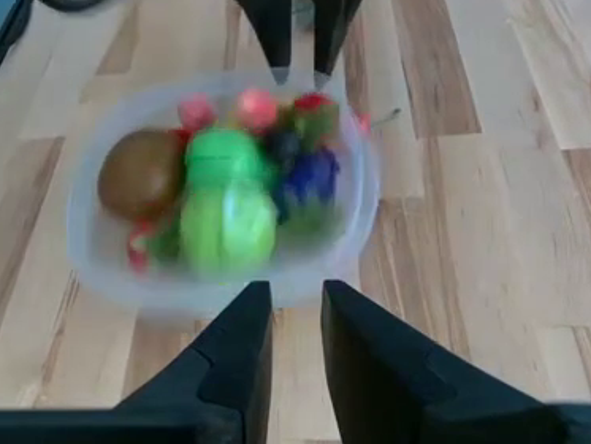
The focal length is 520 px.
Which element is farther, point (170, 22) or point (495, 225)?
point (170, 22)

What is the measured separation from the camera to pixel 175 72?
0.425 metres

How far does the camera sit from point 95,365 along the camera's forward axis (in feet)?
0.937

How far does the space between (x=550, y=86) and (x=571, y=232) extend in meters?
0.121

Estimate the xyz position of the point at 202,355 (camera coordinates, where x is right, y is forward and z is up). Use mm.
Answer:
(-13, 71, -19)

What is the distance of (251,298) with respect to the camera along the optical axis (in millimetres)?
96

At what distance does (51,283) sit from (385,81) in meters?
0.274

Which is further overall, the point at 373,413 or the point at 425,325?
the point at 425,325

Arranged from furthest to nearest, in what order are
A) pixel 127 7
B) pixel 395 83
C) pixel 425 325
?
pixel 127 7 → pixel 395 83 → pixel 425 325

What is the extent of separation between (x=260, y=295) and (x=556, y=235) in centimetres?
25.9

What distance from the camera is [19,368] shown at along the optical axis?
28.9 cm

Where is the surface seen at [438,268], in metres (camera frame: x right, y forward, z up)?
(0.080, 0.301, -0.027)

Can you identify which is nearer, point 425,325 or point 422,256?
point 425,325

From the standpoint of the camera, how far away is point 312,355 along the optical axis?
0.916ft

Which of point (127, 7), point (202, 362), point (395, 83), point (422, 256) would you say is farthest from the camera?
point (127, 7)

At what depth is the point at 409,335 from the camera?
0.265ft

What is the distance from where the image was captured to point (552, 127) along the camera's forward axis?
13.81 inches

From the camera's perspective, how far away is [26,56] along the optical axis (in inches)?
18.11

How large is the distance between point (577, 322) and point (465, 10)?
0.890 feet

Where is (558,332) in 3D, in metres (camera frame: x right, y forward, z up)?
(0.133, 0.275, -0.056)

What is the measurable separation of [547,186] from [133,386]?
0.270m

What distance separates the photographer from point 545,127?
35.1cm

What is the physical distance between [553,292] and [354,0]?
19.6cm
